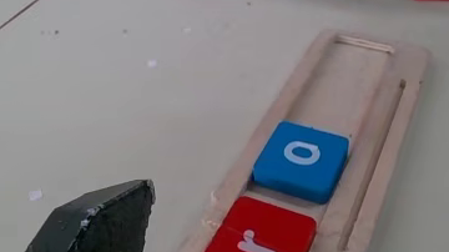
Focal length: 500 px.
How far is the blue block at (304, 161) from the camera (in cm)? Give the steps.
Real size ≈ 3.2 cm
Opposite edges: (265, 148), (339, 173)
Size in pixels = √((339 - 265)² + (173 - 148)²) = 78 px
Depth = focal length · real size / size in pixels = 500 · 3.2 / 78 = 20.5 cm
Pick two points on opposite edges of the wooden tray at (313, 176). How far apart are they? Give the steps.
Real size ≈ 6.0 cm
Opposite edges: (243, 150), (381, 201)
Size in pixels = √((381 - 243)² + (201 - 150)²) = 147 px
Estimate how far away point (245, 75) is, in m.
0.252
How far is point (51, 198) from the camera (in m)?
0.196
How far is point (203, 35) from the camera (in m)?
0.278
